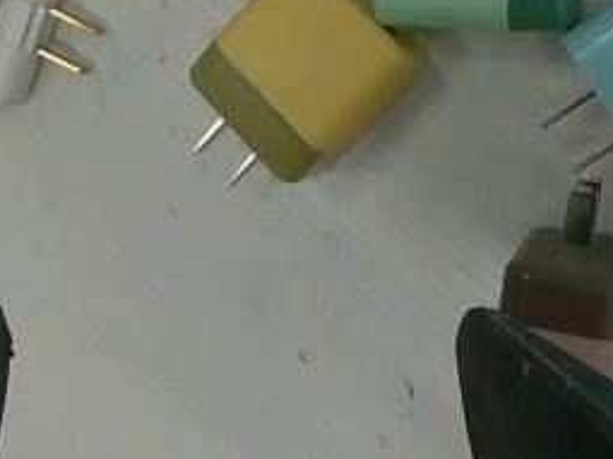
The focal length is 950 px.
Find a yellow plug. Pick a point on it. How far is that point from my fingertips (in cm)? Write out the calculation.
Where the fingertips would meet: pixel (231, 331), depth ≈ 14.9 cm
Yellow plug: pixel (304, 68), depth ≈ 22.7 cm
Forward = object depth − fingertip depth = 22.7 − 14.9 = 7.8 cm
Right of the fingertips ≈ 1.7 cm
Down from the fingertips ≈ -5.3 cm
Distance = √(forward² + right² + down²) = √(7.8² + 1.7² + (-5.3)²) = 9.6 cm
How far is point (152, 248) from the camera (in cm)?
28.5
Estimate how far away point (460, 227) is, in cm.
24.4
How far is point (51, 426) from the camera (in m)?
0.315
